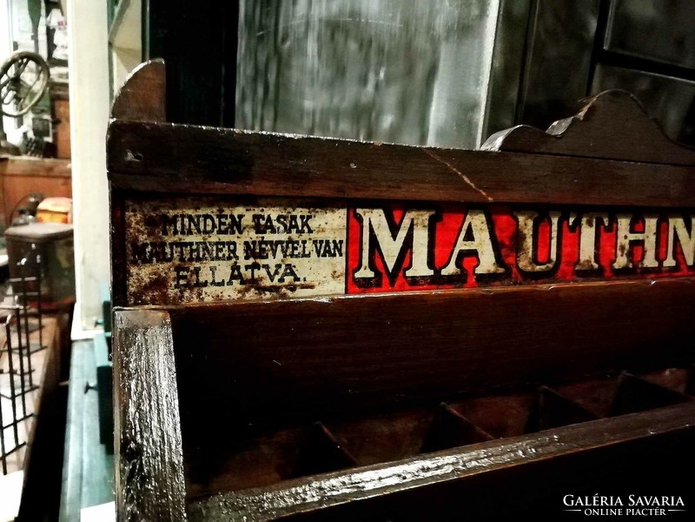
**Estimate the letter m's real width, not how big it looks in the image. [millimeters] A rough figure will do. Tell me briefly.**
Looks like 53 mm.

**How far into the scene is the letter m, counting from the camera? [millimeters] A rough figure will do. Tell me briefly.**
498 mm from the camera.

